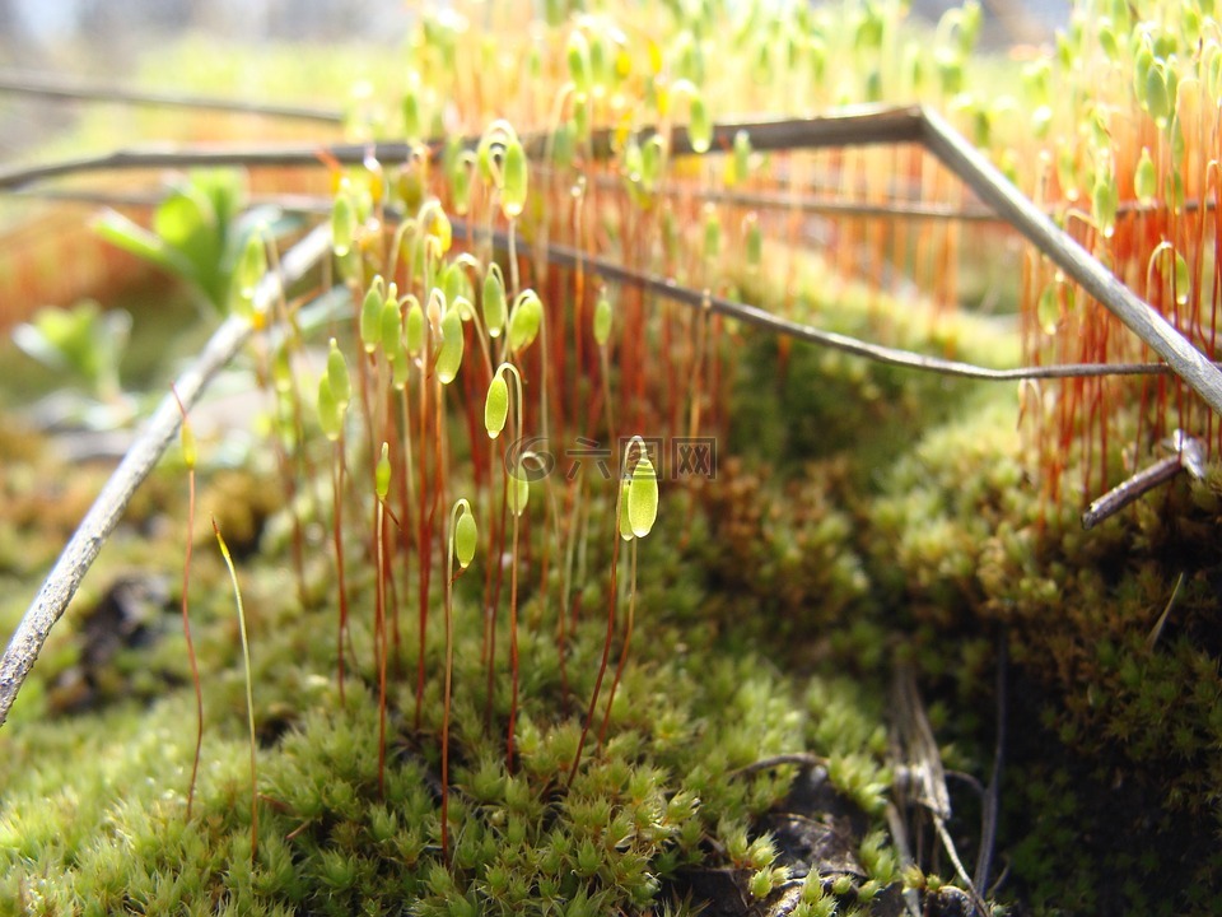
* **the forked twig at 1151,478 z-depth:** 1.9 inches
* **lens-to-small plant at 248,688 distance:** 1.7 inches
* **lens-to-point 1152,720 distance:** 1.9 inches
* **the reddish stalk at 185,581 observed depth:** 1.8 inches
